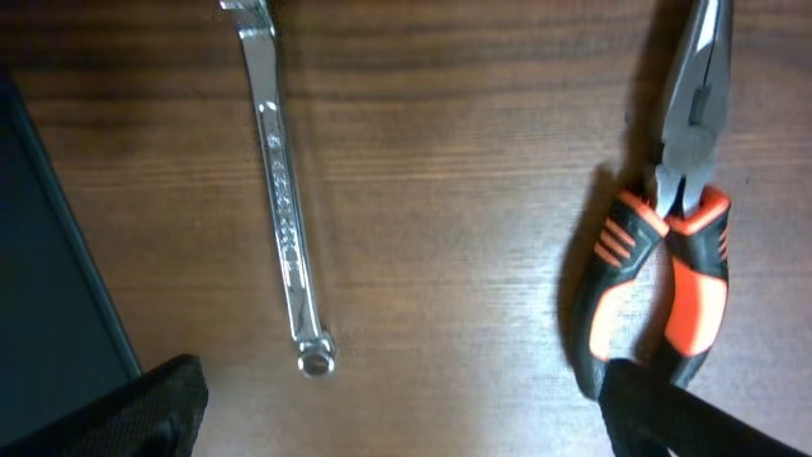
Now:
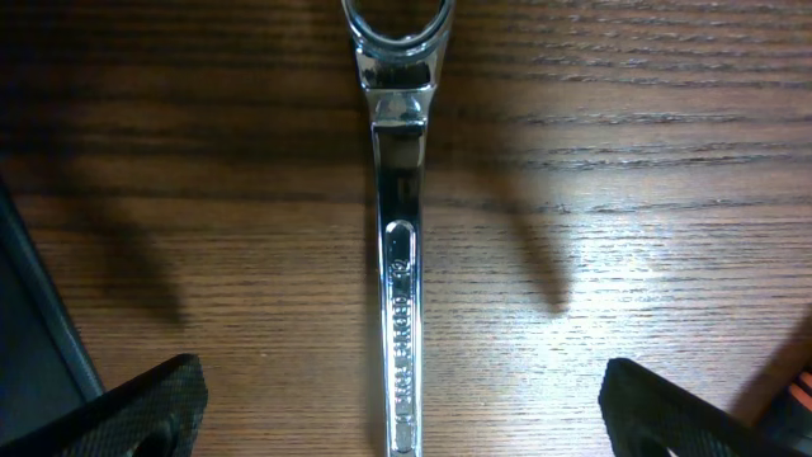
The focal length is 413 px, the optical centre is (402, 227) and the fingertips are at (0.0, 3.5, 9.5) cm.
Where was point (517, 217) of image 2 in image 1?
[355, 102]
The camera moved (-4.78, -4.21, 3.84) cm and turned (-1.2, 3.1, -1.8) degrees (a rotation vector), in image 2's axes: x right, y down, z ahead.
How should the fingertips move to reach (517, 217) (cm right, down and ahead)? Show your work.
In image 1: (355, 102)
Lens distortion: small
Corrected for the turn = (355, 102) rotated by (1.2, -3.1, 1.8) degrees = (336, 90)
Parallax in x = 336 - 517 = -181 px
Pixels from centre = 336 - 402 = -66 px
Depth = (focal length * move right - pixels from centre * move ahead) / parallax = (413 * (-4.78) - (-66) * 3.84) / (-181) = (-1974.14 - (-253.44)) / (-181) = -1720.7 / (-181) = 9.5 cm
Right of the camera = (x - centre x) * depth / focal length = (517 - 402) * 9.5 / 413 = 2.6 cm
Down from the camera = (y - centre y) * depth / focal length = (217 - 227) * 9.5 / 413 = -0.2 cm
Offset = (right, down, depth) - fingertips = (2.6, -0.2, 9.5) - (0.0, 3.5, 9.5) = (2.6, -3.7, 0.0) cm
Would the fingertips close on that exact spot? no
